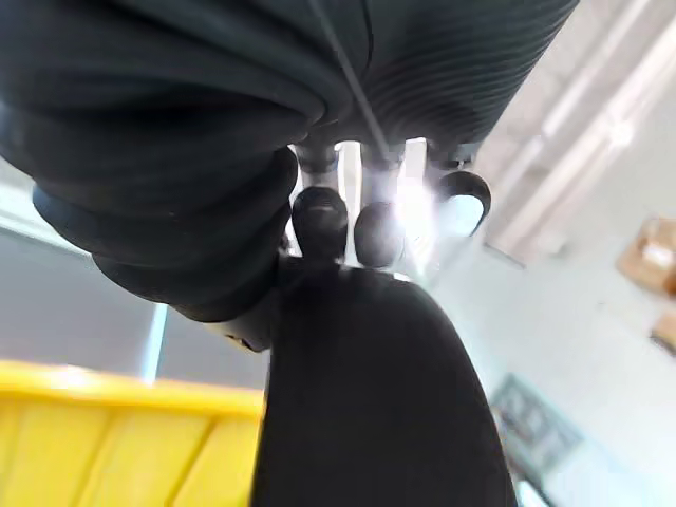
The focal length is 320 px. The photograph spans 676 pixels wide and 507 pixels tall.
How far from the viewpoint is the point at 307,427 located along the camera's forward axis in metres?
0.059

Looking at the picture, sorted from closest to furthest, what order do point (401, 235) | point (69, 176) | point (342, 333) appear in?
point (69, 176)
point (342, 333)
point (401, 235)

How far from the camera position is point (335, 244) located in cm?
10.2

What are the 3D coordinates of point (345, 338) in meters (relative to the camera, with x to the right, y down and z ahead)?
(0.003, 0.016, 0.071)

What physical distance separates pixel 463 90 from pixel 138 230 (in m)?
0.078

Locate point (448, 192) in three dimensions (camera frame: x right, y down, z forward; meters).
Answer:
(0.037, -0.024, 0.102)

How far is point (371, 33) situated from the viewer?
5.9cm

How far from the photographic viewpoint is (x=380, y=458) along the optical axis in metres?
0.057

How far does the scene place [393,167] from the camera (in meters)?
0.101

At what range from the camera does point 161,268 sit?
0.071 metres

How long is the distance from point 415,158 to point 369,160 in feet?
0.055

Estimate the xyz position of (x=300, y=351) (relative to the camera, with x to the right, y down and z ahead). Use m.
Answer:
(-0.007, 0.018, 0.070)

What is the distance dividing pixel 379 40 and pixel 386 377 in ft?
0.220

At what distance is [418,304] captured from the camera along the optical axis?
3.19 inches

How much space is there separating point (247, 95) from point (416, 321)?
5.9 centimetres

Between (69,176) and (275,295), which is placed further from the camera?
(275,295)

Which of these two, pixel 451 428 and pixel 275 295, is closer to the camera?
pixel 451 428

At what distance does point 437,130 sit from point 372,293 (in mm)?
48

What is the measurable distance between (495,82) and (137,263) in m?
0.091

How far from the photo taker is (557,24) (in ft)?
0.220

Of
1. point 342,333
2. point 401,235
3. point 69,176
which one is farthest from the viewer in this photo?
point 401,235

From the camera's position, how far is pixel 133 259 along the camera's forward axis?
0.216 ft

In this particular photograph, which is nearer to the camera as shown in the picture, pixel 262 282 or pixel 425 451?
pixel 425 451
